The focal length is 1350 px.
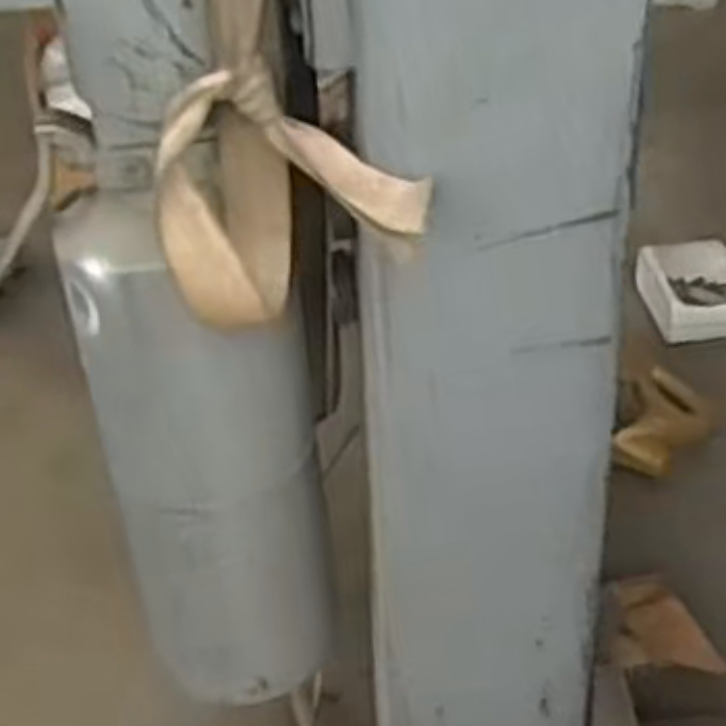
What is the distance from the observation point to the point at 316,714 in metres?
1.51

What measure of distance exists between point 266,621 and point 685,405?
109.6 centimetres

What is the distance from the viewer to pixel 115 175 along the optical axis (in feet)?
3.08

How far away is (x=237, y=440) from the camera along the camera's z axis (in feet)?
3.45

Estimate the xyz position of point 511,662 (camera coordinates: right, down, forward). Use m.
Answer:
(0.129, 0.258, 1.173)

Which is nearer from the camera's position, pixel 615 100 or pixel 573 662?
pixel 615 100

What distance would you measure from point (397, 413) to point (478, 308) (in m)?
0.12

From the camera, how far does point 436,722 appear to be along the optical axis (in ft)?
3.93

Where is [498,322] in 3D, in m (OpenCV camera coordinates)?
(0.096, -0.029, 0.947)

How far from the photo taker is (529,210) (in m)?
0.89

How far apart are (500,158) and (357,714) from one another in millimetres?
839

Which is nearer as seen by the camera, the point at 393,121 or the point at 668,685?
the point at 393,121

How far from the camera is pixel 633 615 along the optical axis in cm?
188.4

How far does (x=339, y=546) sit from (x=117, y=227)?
42.4 centimetres

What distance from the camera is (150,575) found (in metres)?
1.17

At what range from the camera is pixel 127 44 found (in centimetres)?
86.6

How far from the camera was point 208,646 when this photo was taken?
117.5cm

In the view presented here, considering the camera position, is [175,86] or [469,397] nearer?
[175,86]

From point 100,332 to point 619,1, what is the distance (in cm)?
44.2

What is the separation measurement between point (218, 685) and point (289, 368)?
32.0 centimetres

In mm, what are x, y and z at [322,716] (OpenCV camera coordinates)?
(-44, 390, 1511)

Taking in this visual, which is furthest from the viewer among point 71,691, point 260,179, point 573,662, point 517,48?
point 71,691

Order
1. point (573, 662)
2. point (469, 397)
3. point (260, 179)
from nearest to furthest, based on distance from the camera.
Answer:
point (260, 179) → point (469, 397) → point (573, 662)
